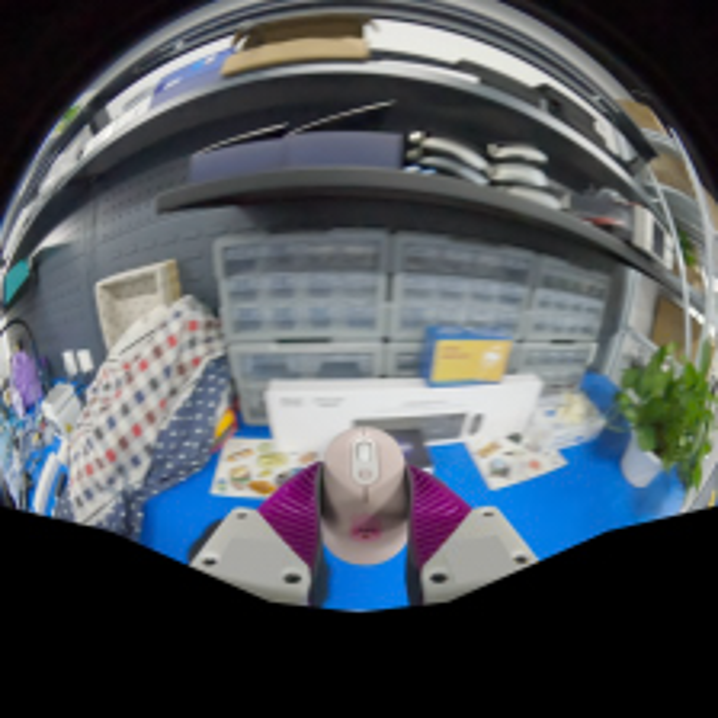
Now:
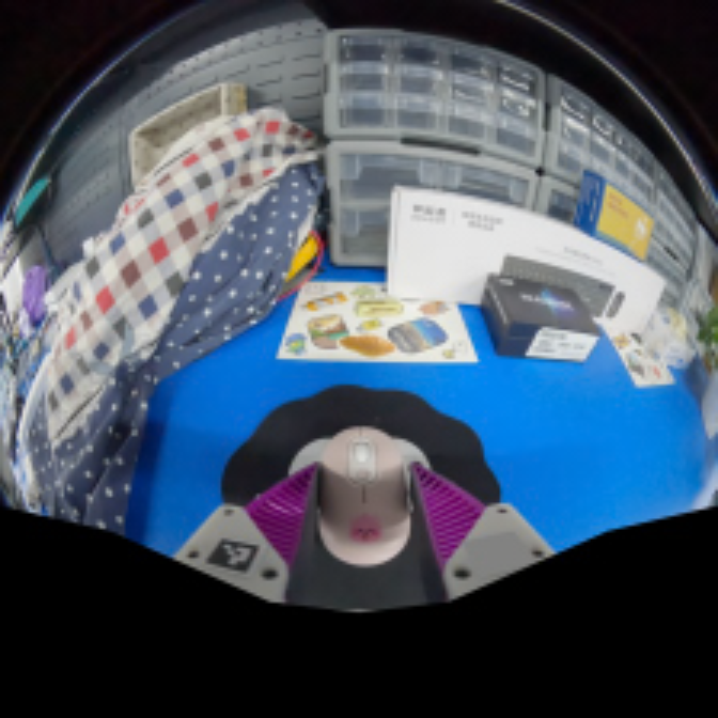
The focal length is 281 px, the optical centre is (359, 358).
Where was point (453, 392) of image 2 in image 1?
hidden
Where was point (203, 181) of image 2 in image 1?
[155, 382]
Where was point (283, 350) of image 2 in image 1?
[214, 490]
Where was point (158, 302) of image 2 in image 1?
[141, 459]
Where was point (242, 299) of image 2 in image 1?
[187, 458]
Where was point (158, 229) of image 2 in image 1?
[135, 415]
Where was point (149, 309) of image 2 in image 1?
[136, 462]
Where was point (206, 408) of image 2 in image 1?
[175, 519]
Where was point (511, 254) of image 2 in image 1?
[356, 418]
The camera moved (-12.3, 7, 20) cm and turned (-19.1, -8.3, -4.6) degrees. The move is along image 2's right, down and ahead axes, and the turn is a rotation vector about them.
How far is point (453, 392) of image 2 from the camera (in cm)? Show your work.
In image 1: hidden, so can't triangulate
Estimated depth ~ 25.8 cm
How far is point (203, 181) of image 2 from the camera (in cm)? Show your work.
In image 1: (155, 382)
Lens distortion: too large to triangulate
Estimated depth ~ 21.5 cm
